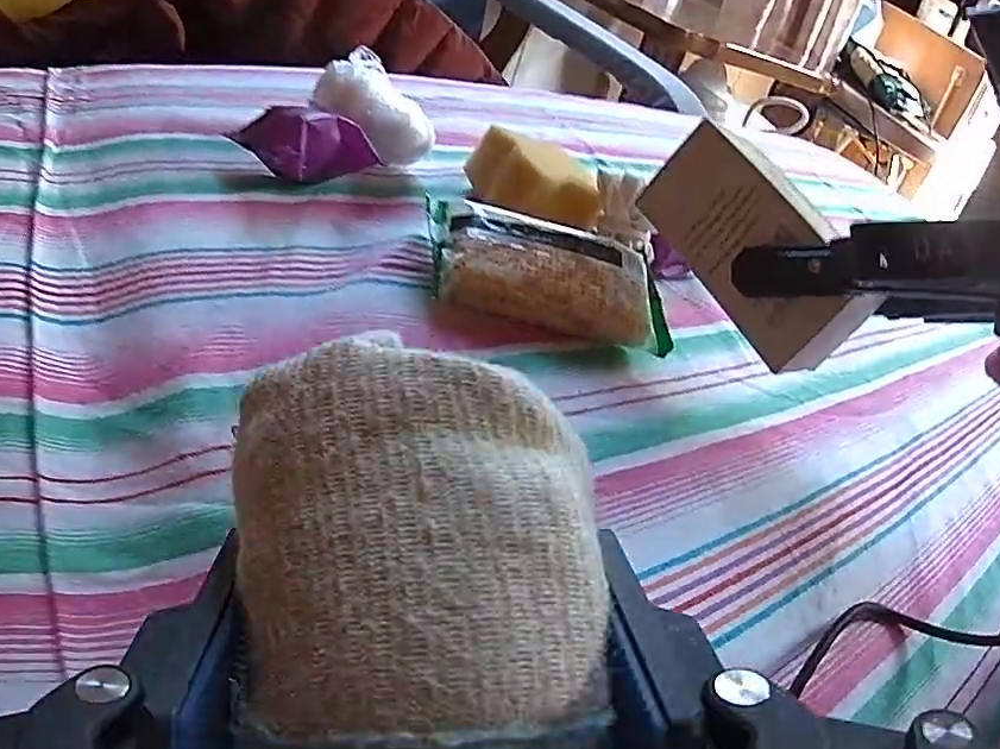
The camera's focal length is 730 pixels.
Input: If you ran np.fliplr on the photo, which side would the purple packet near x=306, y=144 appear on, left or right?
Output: Right
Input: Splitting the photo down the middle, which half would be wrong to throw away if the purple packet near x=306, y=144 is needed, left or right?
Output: Left
